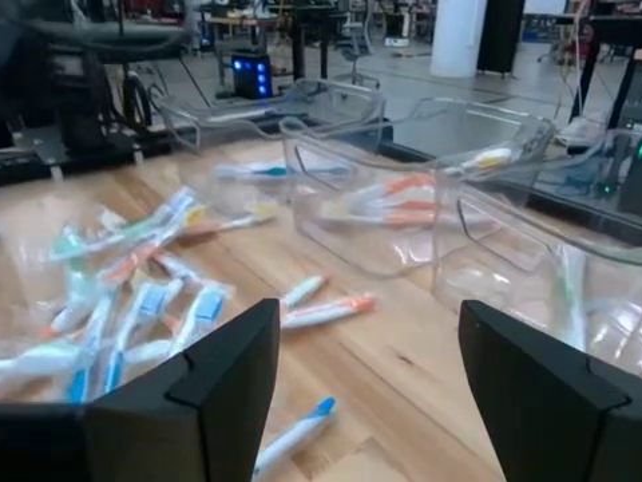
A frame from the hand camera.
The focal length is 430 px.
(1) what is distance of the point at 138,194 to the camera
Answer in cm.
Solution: about 53.8 centimeters
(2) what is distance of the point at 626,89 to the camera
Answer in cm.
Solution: about 275.6 centimeters
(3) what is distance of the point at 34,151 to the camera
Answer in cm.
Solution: about 59.9 centimeters
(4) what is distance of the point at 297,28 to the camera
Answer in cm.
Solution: about 525.2 centimeters
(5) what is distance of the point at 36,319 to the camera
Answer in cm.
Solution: about 32.7 centimeters
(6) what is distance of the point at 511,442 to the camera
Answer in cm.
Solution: about 8.1 centimeters
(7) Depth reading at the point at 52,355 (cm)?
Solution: about 23.3 centimeters
